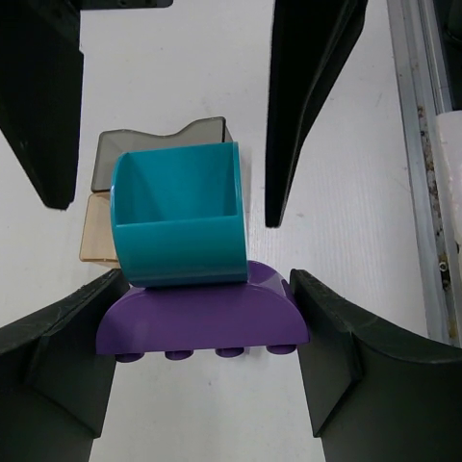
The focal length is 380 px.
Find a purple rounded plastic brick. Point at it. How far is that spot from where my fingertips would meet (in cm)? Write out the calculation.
Where the fingertips would meet: at (206, 277), depth ≈ 14.9 cm
Purple rounded plastic brick: at (205, 322), depth ≈ 10.6 cm
Ahead = object depth - fingertip depth = 10.6 - 14.9 = -4.3 cm
Right of the fingertips ≈ 0.1 cm
Down from the fingertips ≈ 0.8 cm
Distance = √(ahead² + right² + down²) = √((-4.3)² + 0.1² + 0.8²) = 4.4 cm
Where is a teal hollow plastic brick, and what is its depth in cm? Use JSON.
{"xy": [175, 226], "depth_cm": 8.8}
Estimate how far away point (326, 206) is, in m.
0.415
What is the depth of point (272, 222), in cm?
12.0
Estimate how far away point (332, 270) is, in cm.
39.4
